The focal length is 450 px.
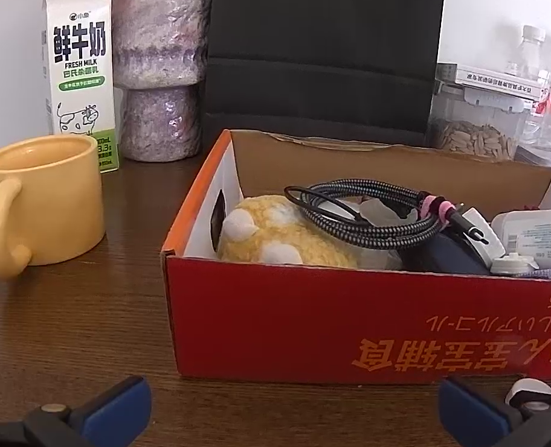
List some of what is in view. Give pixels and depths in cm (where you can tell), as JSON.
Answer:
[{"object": "yellow plush", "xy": [273, 237], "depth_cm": 24.7}, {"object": "black paper bag", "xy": [328, 23], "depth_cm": 45.6}, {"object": "yellow mug", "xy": [37, 203], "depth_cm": 28.2}, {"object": "coiled braided cable", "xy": [364, 219]}, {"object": "red cardboard box", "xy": [418, 330], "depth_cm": 19.4}, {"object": "milk carton", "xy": [77, 66], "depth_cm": 42.7}]

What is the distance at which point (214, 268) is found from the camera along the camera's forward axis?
0.181 metres

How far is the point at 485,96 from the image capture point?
0.447 meters

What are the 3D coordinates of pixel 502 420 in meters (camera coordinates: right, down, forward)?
(0.053, 0.045, 0.089)

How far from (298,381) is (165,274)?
8.4cm

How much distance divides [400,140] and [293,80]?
138 millimetres

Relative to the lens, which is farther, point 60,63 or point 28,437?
point 60,63

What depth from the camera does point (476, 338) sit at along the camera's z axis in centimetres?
19.7

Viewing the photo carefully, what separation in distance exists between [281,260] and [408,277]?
0.068 m

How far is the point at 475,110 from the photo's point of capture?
0.471 meters

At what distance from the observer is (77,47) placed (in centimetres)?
42.0

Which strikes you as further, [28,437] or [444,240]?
[444,240]

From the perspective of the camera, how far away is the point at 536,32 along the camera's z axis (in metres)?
0.497

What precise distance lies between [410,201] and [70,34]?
0.376 meters

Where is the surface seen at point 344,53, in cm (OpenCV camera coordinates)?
(7.3, -18.8, 46.6)

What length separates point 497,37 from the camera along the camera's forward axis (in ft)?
1.764

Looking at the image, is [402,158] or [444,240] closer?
[444,240]

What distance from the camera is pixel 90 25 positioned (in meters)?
0.418
